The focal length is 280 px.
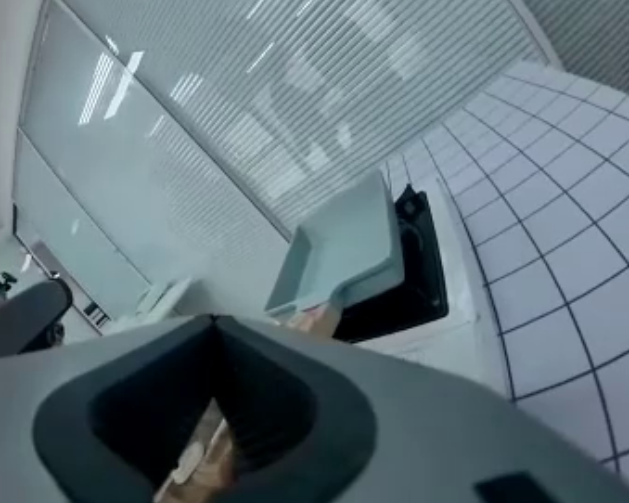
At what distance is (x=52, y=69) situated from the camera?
781 millimetres

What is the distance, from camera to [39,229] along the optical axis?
169.3 cm

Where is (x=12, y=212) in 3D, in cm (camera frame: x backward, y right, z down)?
(-170.7, -289.3, -21.1)

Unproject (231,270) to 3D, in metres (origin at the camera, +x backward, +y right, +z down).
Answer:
(-1.356, -0.401, 0.101)

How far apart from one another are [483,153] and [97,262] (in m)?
2.256

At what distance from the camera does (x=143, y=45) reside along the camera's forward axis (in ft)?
2.351

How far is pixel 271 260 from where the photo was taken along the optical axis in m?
1.258

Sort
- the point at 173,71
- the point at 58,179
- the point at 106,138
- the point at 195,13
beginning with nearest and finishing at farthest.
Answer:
the point at 195,13, the point at 173,71, the point at 106,138, the point at 58,179

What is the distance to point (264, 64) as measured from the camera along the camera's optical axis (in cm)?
73.3

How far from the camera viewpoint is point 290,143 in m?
0.897

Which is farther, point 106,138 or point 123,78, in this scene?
point 106,138

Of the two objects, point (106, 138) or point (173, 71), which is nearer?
point (173, 71)

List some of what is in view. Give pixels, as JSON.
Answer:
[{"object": "pan", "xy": [346, 242]}]

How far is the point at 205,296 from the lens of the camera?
154.9 cm

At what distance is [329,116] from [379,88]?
0.170 m

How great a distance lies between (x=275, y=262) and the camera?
1.262 metres

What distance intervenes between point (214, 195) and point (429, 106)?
2.787 ft

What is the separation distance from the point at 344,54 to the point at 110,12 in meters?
0.932
